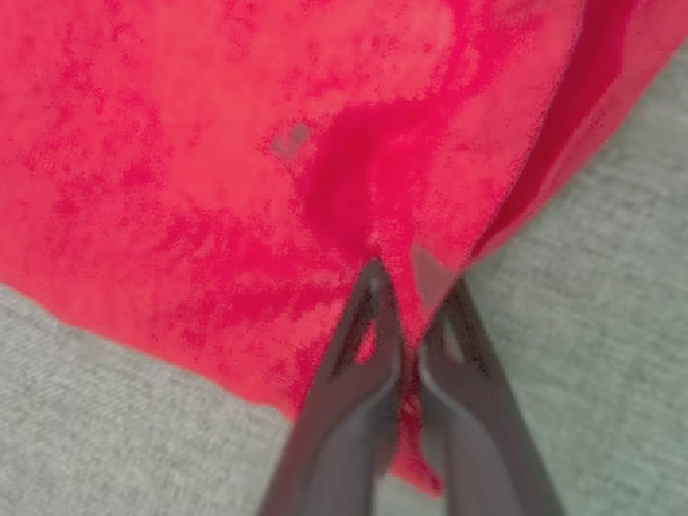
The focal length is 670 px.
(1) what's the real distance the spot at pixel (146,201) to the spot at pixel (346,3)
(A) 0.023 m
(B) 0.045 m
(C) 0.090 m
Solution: B
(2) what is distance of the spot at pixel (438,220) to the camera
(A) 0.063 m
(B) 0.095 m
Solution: B
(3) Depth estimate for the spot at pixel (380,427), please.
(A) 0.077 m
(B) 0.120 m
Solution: A
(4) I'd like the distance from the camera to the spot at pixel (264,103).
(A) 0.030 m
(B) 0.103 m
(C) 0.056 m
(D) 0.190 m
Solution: B
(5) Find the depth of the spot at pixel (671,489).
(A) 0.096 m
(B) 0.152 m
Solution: A
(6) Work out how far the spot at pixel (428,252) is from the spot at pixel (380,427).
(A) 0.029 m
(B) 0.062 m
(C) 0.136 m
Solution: A
